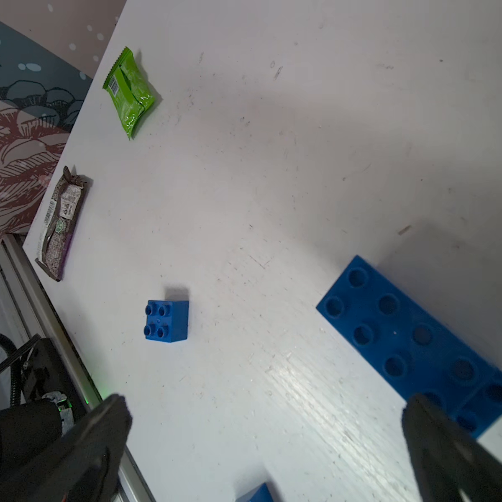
Would the small blue brick at (166,321) need a longer hook than the brown wrapper to pull it in to the camera?
A) no
B) yes
A
Sweeping the gripper from the image's right edge toward its left edge, which object does it meet first, the small blue brick at (166,321) or the brown wrapper?
A) the brown wrapper
B) the small blue brick
B
Judging by the camera image, is 'the gripper is not to the right of the brown wrapper' true or false?
A) true
B) false
B
Making a collage where they overlap and the real depth order is kept, which of the brown wrapper or the small blue brick at (166,321) goes behind?
A) the small blue brick
B) the brown wrapper
B
To slide the small blue brick at (166,321) toward the centre of the photo, which side of it should you push on, right or left?
A) left
B) right
A
